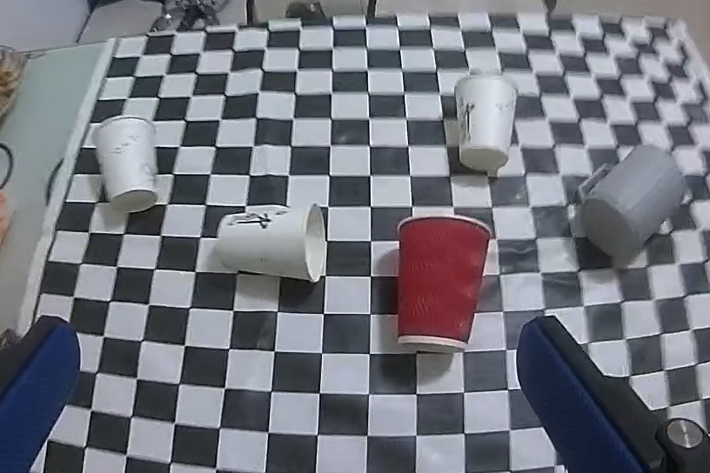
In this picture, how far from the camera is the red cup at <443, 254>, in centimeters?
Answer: Somewhere near 47.2 cm.
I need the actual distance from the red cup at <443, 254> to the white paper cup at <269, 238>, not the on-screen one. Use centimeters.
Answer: It's about 16.5 cm.
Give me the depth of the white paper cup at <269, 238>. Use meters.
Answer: Looks like 0.505 m.
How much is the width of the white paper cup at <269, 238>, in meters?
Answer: Just about 0.069 m.
